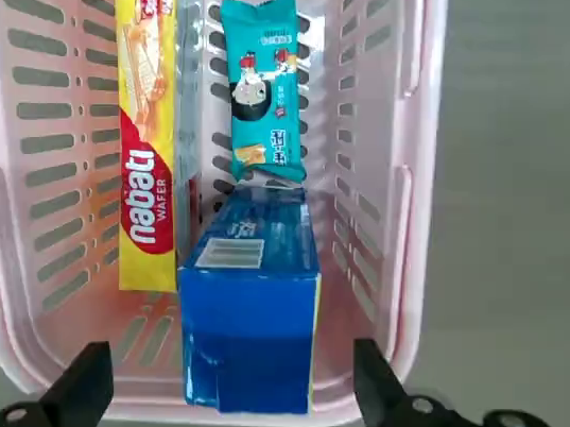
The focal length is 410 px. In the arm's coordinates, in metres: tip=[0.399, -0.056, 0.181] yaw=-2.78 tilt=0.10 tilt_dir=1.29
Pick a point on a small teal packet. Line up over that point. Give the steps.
Small teal packet: at (264, 89)
Going straight down, the gripper lands at: (237, 338)
Error right in the picture ~ 0.005 m
Error up in the picture ~ 0.101 m
Picture right, in the arm's axes = (cos(yaw), sin(yaw)) = (cos(-2.78), sin(-2.78)) = (-0.935, -0.354)
Picture up, in the arm's axes = (-sin(yaw), cos(yaw)) = (0.354, -0.935)
Move = error right * picture right + error up * picture up = 0.005 * (-0.935, -0.354) + 0.101 * (0.354, -0.935) = (0.031, -0.096) m
Target = tip + move = (0.399, -0.056) + (0.031, -0.096) = (0.430, -0.152) m
Distance to move = sqrt(0.031**2 + (-0.096)**2) = 0.101 m
Lined up before moving (within 0.02 m)? 0.101 >= 0.02, so no
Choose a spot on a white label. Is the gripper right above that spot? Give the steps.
White label: at (230, 253)
Going straight down, the gripper lands at: (237, 338)
Error right in the picture ~ -0.005 m
Error up in the picture ~ 0.027 m
Picture right, in the arm's axes = (cos(yaw), sin(yaw)) = (cos(-2.78), sin(-2.78)) = (-0.935, -0.354)
Picture up, in the arm's axes = (-sin(yaw), cos(yaw)) = (0.354, -0.935)
Move = error right * picture right + error up * picture up = -0.005 * (-0.935, -0.354) + 0.027 * (0.354, -0.935) = (0.014, -0.023) m
Target = tip + move = (0.399, -0.056) + (0.014, -0.023) = (0.413, -0.079) m
Distance to move = sqrt(0.014**2 + (-0.023)**2) = 0.027 m
Lined up (within 0.02 m)? 0.027 >= 0.02, so no
